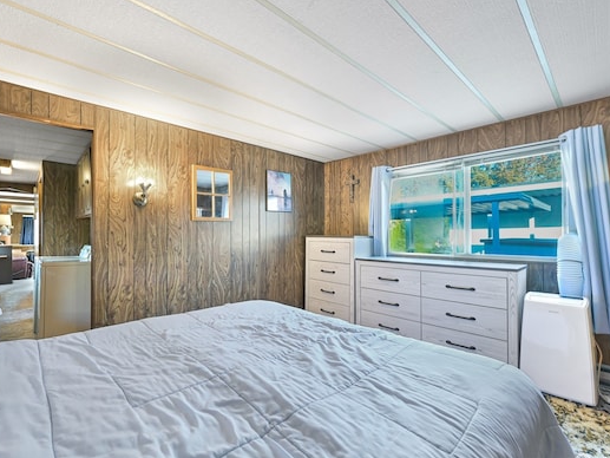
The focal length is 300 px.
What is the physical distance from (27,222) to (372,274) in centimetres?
1195

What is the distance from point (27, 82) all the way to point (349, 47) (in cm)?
228

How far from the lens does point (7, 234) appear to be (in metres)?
8.97

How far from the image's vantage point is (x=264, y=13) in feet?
4.90

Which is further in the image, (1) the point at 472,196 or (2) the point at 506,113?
(1) the point at 472,196

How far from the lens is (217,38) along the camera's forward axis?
1.66m

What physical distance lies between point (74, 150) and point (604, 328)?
18.9 feet

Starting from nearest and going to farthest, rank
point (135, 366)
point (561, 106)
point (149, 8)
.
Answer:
1. point (135, 366)
2. point (149, 8)
3. point (561, 106)

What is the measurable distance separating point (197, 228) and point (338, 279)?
1.80 metres

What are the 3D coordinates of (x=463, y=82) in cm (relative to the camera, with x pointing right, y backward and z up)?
(113, -226, 106)

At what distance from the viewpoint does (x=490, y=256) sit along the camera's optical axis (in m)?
3.24

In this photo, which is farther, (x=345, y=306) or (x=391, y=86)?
(x=345, y=306)

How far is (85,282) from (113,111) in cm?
179

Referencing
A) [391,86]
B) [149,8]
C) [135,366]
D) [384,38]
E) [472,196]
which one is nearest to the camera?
[135,366]

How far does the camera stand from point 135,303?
2.62 m

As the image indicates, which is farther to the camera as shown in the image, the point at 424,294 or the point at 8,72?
the point at 424,294

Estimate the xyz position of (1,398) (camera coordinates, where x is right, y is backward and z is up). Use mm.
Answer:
(-937, -854, -522)

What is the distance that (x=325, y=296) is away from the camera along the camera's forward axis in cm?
391

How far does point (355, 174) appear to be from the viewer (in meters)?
4.30

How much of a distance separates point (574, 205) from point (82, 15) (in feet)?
11.9

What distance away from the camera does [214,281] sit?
10.6ft

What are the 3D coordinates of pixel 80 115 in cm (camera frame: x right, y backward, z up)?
(-187, -237, 95)

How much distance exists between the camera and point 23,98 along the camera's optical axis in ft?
6.93
